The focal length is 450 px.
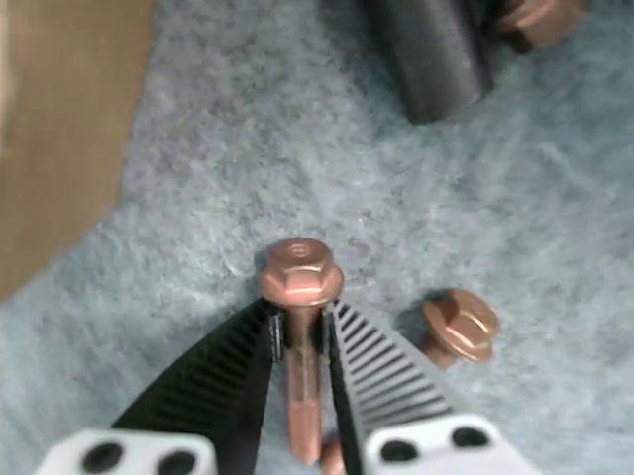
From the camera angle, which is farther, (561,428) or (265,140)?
(561,428)

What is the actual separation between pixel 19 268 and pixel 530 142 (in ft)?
0.344

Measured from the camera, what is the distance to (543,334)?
125 millimetres

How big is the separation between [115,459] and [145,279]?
0.057m

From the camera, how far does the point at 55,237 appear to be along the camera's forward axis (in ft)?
0.269

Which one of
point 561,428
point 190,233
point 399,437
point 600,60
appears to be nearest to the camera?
point 399,437

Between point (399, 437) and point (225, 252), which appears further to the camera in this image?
point (225, 252)

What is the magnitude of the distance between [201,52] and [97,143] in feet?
0.099

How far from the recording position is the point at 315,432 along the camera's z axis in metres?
0.134

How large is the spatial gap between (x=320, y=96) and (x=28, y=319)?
10.5 cm

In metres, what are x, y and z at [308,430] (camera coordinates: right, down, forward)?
(-0.003, 0.056, 0.132)

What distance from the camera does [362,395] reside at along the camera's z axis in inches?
3.45

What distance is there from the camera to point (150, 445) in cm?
7.2

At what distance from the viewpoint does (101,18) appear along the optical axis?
0.220 feet

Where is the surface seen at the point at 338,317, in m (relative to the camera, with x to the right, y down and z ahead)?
(0.005, 0.020, 0.113)

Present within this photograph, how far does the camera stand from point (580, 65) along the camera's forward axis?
0.313 feet

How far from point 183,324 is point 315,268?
4.7 centimetres

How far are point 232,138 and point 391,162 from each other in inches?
1.50

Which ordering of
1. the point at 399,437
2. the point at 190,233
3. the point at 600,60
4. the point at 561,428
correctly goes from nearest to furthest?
the point at 399,437 → the point at 600,60 → the point at 190,233 → the point at 561,428

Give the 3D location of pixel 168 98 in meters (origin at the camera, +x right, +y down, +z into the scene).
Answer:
(-0.034, -0.032, 0.101)

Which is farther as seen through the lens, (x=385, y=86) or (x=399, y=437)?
(x=385, y=86)

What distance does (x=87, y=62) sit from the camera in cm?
6.9

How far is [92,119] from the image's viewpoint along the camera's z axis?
0.079 m
